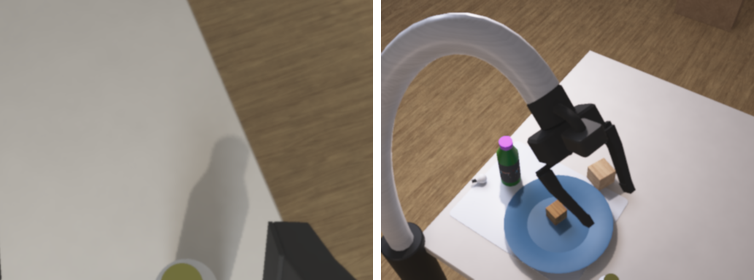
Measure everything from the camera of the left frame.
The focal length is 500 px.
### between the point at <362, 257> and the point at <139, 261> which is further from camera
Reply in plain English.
Comparing how far the point at <362, 257> and the point at <139, 261> are from the camera, the farther is the point at <362, 257>.

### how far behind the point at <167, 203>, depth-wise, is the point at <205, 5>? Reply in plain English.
From the camera, the point at <205, 5> is more distant than the point at <167, 203> by 1008 mm.

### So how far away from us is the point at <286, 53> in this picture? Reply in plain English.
The point at <286, 53> is at a depth of 1405 mm.

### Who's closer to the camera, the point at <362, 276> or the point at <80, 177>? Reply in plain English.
Comparing the point at <362, 276> and the point at <80, 177>, the smaller distance from the camera belongs to the point at <80, 177>.

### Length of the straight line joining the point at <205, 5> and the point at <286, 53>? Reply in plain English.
Going straight from the point at <205, 5> to the point at <286, 53> covers 294 mm.

